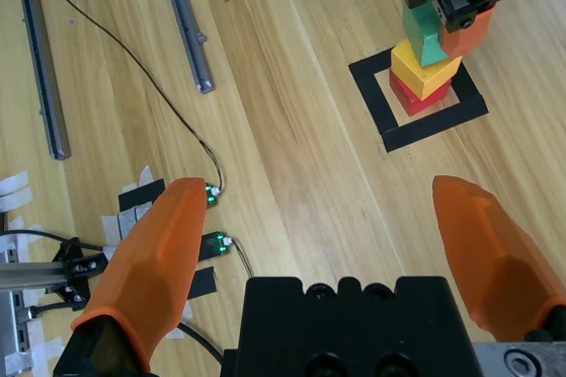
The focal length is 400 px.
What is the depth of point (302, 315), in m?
0.075
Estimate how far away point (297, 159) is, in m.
0.401
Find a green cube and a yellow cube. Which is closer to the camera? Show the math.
Green cube: pixel (422, 23), depth ≈ 26.4 cm
Yellow cube: pixel (424, 81), depth ≈ 31.0 cm
Depths: 26.4 < 31.0
Answer: green cube
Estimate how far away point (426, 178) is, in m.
0.371
